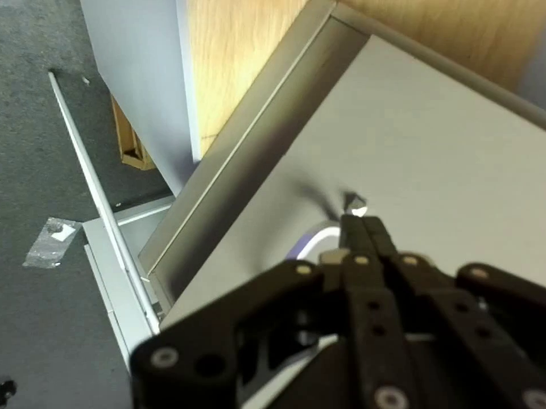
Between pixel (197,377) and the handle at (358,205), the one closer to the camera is pixel (197,377).
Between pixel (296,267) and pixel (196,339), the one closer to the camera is pixel (196,339).
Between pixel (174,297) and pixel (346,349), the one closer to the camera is pixel (346,349).
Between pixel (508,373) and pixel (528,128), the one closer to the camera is pixel (508,373).
